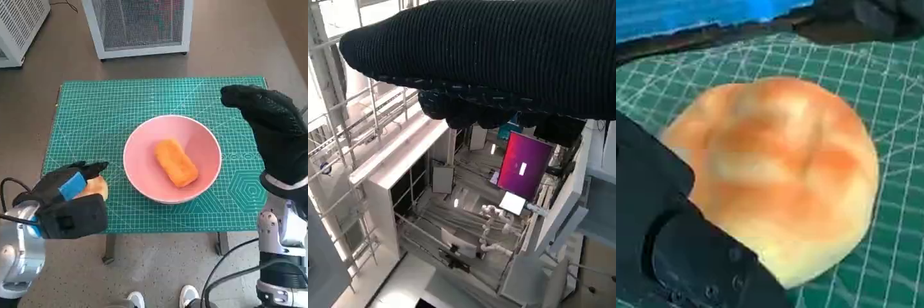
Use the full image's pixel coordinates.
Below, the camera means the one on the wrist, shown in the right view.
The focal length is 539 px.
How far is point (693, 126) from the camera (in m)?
0.183
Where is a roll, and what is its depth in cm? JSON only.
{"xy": [781, 172], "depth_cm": 16.7}
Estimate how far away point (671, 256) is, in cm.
9.0
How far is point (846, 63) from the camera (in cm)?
25.4
